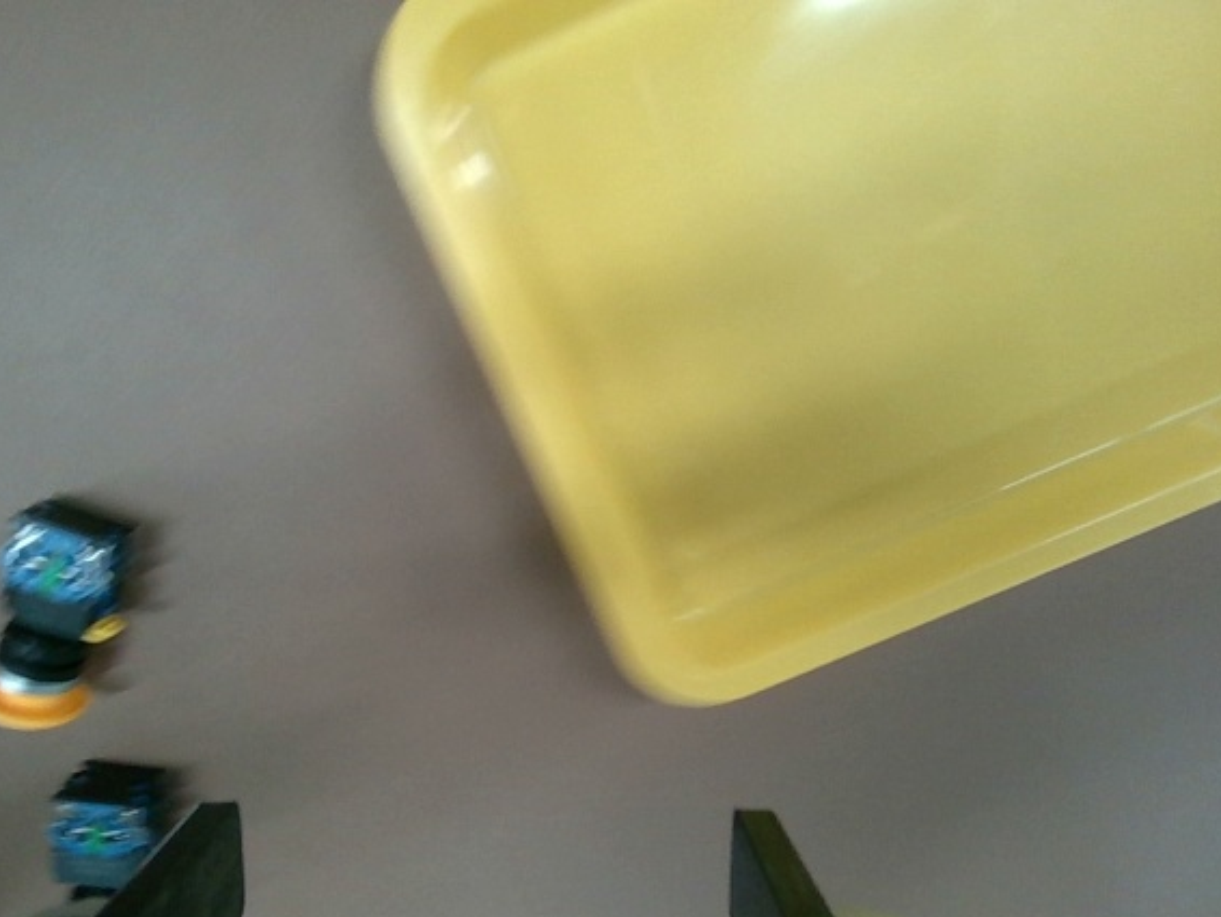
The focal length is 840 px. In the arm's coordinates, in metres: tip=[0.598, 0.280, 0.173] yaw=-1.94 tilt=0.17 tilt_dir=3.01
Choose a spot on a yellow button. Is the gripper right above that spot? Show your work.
Yellow button: pixel (50, 616)
Spot straight below the gripper: (498, 548)
Gap right in the image ~ -0.161 m
Gap up in the image ~ -0.012 m
Image right, in the arm's axes = (cos(yaw), sin(yaw)) = (cos(-1.94), sin(-1.94)) = (-0.361, -0.933)
Image up, in the arm's axes = (-sin(yaw), cos(yaw)) = (0.933, -0.361)
Move = gap right * image right + gap up * image up = -0.161 * (-0.361, -0.933) + (-0.012) * (0.933, -0.361) = (0.047, 0.155) m
New position = tip + move = (0.598, 0.280) + (0.047, 0.155) = (0.645, 0.435) m
Length of the move = sqrt(0.047**2 + 0.155**2) = 0.162 m
Lined up (within 0.02 m)? 0.162 >= 0.02, so no
